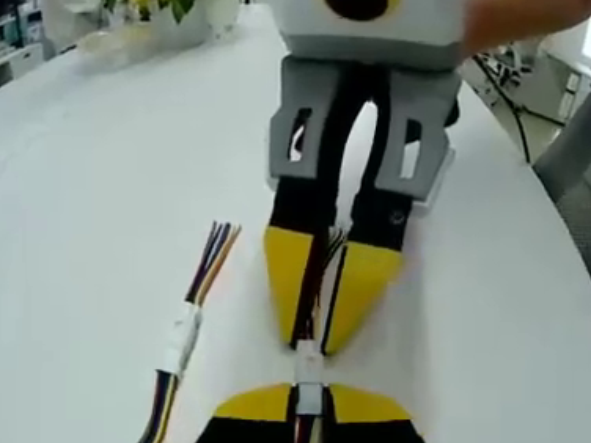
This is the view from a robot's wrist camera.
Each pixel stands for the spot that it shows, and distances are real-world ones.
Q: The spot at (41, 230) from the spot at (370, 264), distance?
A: Just about 8.8 inches.
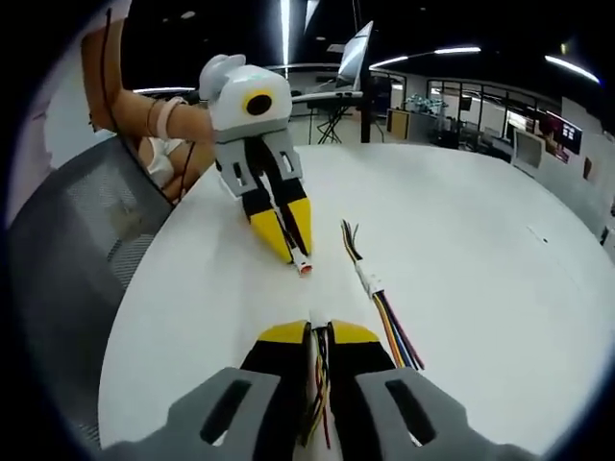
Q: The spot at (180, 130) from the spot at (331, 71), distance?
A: Just about 232.0 inches.
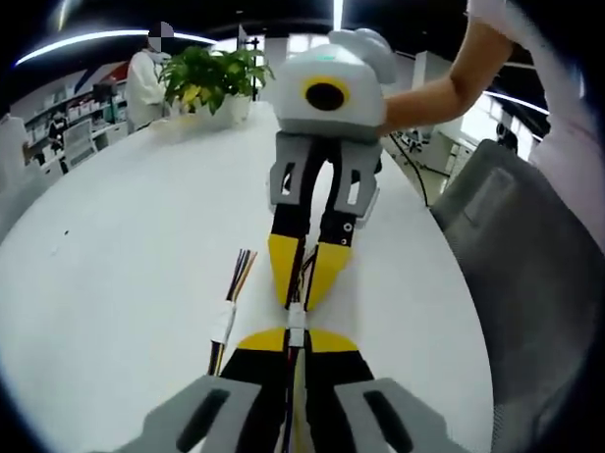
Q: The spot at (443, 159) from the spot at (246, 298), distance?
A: Just about 145.4 inches.
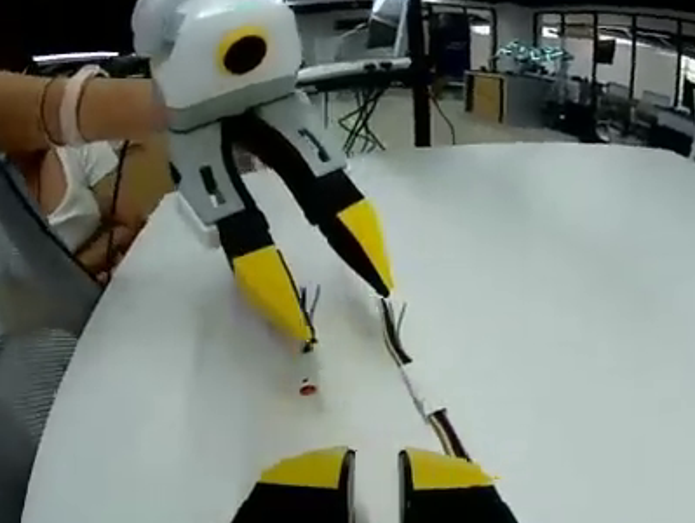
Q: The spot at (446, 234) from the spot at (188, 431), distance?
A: Just about 10.4 inches.
